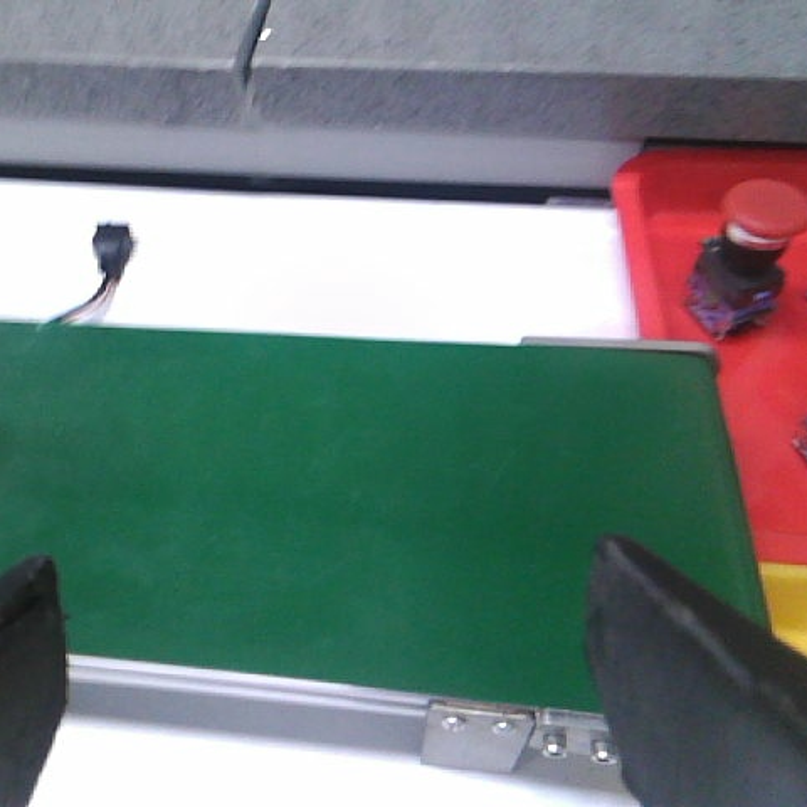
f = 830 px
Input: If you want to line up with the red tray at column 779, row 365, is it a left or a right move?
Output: Right.
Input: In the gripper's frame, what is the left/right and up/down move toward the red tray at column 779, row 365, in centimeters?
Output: 22.3 cm right, 6.5 cm down.
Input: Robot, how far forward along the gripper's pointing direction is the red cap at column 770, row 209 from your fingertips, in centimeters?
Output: Approx. 28.1 cm.
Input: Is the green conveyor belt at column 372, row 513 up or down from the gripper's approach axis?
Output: Down.
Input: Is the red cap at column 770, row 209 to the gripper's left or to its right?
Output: Right.
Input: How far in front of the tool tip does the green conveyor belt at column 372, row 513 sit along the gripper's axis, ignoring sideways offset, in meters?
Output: Approx. 0.167 m.
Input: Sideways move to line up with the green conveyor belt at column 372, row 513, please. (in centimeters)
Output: 1.6 cm right.
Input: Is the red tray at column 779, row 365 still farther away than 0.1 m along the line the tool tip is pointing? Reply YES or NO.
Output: YES.
